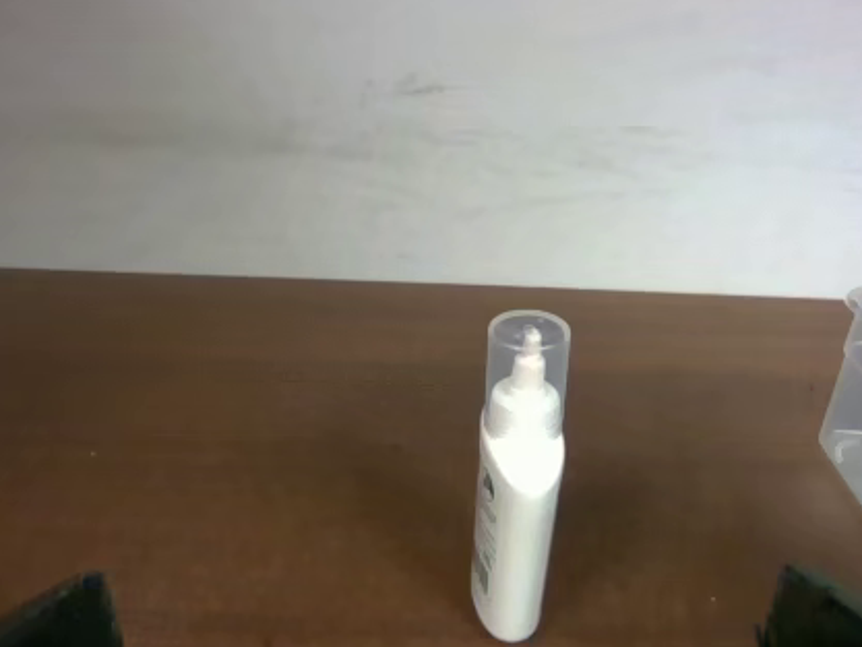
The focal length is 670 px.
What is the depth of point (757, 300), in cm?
61.6
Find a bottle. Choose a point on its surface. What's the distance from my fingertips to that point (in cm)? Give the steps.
Where the fingertips would meet: pixel (442, 605), depth: about 9.5 cm
Bottle: pixel (521, 445), depth: about 24.5 cm
Forward = object depth - fingertip depth = 24.5 - 9.5 = 15.0 cm
Right of the fingertips: about 2.7 cm
Down from the fingertips: about -0.6 cm
Distance = sqrt(forward^2 + right^2 + down^2) = sqrt(15.0^2 + 2.7^2 + (-0.6)^2) = 15.3 cm
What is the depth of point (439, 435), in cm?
42.0
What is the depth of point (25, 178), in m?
0.584
